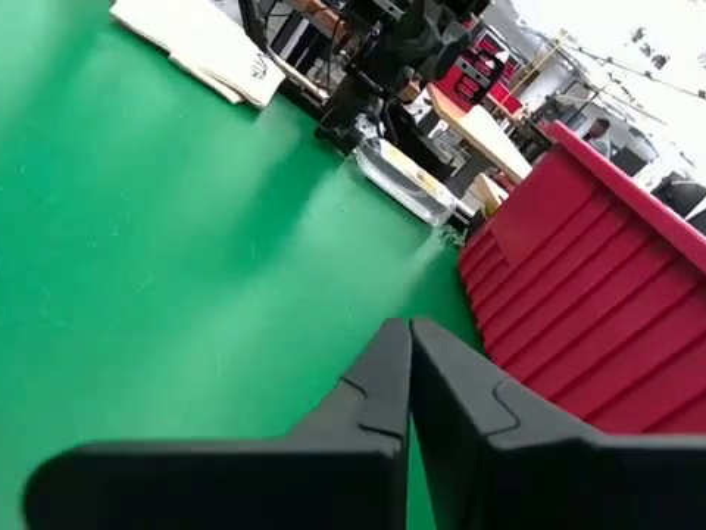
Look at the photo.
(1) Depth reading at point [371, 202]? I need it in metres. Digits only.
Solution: 0.631
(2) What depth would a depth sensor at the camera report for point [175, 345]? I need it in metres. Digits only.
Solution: 0.262
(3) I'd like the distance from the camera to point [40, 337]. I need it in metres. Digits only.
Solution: 0.215
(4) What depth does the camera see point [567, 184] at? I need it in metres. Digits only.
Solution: 0.505
